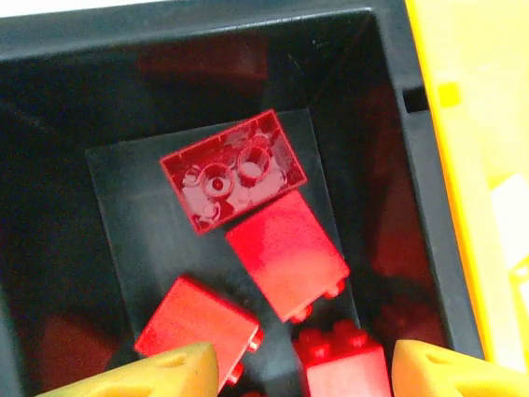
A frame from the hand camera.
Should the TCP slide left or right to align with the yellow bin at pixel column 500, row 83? In the photo, the yellow bin at pixel column 500, row 83 is found to the right of the gripper.
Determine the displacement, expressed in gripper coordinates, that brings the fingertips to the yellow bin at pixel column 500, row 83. The TCP reaches the yellow bin at pixel column 500, row 83 after a tool-frame translation of 0.099 m to the right, 0.056 m up and 0.127 m forward.
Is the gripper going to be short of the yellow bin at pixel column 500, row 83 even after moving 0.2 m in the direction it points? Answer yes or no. No
